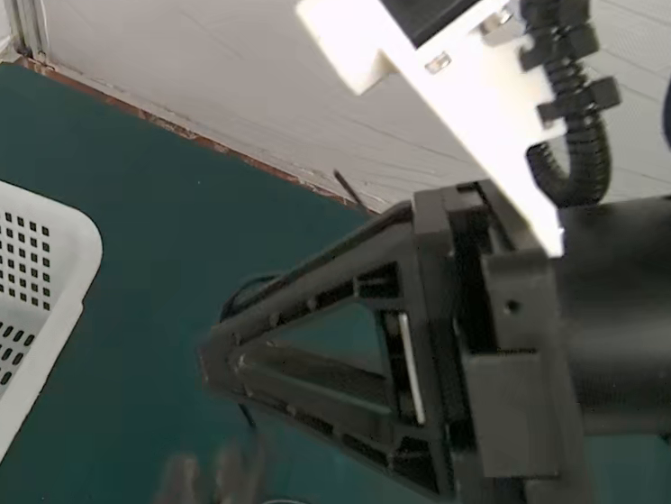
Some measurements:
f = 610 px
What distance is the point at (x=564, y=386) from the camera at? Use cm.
14.6 cm

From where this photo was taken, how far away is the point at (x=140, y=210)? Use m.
0.545 m

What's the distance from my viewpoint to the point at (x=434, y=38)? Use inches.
6.3 in

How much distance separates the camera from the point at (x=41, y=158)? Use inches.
21.9 in

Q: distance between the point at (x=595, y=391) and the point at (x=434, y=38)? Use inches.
3.4 in

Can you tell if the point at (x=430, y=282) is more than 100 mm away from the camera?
yep

